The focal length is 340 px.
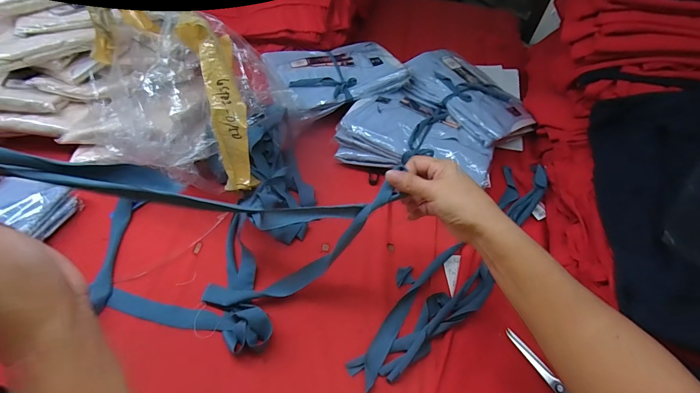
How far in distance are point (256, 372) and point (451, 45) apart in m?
0.873

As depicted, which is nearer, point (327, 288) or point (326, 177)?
point (327, 288)

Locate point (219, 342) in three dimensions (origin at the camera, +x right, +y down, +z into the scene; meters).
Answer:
(-0.166, 0.185, 0.427)

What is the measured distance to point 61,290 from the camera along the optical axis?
194mm

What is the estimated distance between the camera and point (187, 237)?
1.672 ft

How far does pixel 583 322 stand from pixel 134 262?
54.2 centimetres

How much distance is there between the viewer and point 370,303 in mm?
464

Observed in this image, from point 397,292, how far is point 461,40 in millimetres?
744

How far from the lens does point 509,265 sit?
12.19 inches

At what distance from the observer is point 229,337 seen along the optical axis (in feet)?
1.374

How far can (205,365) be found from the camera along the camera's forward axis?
0.412m

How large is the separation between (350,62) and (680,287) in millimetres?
612

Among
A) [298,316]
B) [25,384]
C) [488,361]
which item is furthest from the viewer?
[298,316]

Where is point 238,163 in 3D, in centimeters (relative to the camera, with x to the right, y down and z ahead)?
(-14.6, -4.3, 44.0)

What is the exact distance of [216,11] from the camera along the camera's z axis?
2.475 feet

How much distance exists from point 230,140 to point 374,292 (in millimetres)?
283

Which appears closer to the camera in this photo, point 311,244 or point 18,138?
point 311,244

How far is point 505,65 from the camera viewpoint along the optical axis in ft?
2.740

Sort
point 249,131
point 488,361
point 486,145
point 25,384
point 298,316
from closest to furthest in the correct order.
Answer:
point 25,384
point 488,361
point 298,316
point 249,131
point 486,145

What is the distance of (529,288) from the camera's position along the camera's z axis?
0.994 ft

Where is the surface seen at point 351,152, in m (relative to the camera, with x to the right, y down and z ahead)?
(0.003, -0.076, 0.584)

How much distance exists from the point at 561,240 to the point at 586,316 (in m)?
0.246
